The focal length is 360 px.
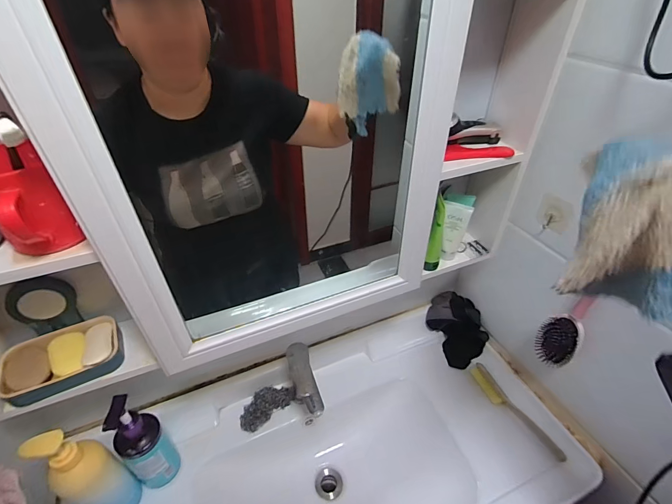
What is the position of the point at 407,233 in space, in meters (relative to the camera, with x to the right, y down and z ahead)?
(0.110, -0.028, 0.552)

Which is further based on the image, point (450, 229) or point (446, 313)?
point (446, 313)

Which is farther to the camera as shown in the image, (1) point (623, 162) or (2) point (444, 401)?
(2) point (444, 401)

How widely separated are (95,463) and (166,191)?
19.26 inches

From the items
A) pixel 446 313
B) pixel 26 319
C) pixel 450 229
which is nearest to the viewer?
pixel 26 319

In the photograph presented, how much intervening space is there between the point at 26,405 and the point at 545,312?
846 millimetres

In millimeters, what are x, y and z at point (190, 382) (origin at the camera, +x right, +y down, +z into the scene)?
(-301, 269, 756)

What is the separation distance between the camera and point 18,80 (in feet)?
0.881

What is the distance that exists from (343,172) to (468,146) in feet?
4.598

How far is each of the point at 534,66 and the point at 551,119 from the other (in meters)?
0.097

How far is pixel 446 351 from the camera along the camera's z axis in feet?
2.915

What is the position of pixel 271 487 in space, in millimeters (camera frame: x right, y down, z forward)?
(-125, 454, 707)

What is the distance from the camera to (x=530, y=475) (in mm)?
678

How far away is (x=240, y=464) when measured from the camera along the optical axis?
0.694 meters

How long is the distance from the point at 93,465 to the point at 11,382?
0.594 ft

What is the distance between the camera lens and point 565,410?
0.734 meters

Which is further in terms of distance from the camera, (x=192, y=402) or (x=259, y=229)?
(x=259, y=229)

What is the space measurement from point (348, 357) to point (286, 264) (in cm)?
37.6

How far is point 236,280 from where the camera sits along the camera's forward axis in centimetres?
93.2

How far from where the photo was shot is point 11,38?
25.4cm

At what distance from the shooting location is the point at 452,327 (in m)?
0.874

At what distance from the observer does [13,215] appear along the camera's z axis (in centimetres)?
32.5

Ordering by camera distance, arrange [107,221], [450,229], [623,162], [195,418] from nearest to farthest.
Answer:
[623,162] → [107,221] → [450,229] → [195,418]
